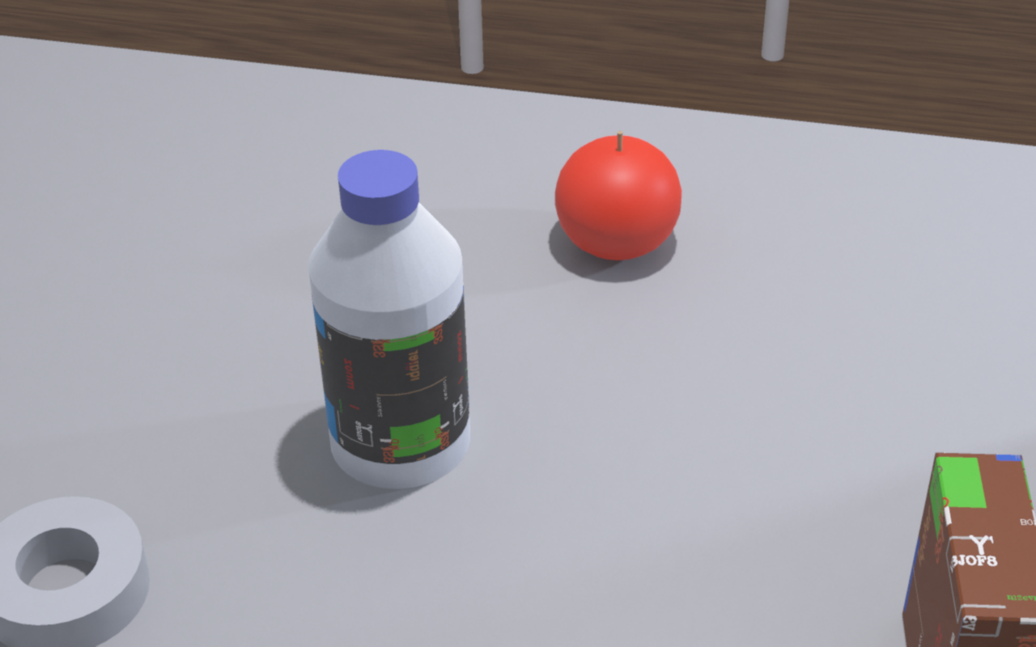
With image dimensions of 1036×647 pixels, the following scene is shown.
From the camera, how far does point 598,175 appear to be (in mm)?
802

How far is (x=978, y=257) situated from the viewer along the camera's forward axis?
0.834 metres

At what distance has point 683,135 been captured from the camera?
2.992 feet

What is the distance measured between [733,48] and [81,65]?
1.368 m

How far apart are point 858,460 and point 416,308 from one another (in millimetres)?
205

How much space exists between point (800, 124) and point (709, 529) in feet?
0.955

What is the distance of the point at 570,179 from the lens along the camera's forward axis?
810 millimetres

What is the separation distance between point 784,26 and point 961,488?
163.4 centimetres

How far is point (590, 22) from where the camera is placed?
2.271 m

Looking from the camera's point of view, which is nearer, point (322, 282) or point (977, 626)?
point (977, 626)

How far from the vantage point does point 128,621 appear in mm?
675

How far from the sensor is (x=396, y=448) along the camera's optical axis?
711 mm

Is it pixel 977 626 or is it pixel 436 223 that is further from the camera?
pixel 436 223

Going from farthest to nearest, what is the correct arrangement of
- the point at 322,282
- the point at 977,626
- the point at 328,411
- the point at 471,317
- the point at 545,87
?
the point at 545,87 → the point at 471,317 → the point at 328,411 → the point at 322,282 → the point at 977,626

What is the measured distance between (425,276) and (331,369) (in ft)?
0.203

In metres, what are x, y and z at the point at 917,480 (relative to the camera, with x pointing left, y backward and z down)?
(-0.166, -0.726, 0.066)

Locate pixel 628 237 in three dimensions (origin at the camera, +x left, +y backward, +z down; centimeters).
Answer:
(-5.1, -80.6, -4.0)

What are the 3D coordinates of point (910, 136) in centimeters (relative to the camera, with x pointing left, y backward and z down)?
(-20.5, -90.8, -9.8)

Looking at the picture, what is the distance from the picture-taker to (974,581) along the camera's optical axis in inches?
22.38

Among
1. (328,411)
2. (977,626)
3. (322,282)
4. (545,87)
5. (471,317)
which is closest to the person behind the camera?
(977,626)

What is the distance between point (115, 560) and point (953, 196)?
1.471 ft

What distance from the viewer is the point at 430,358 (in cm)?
68.5

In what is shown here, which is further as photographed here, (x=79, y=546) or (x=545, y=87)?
(x=545, y=87)
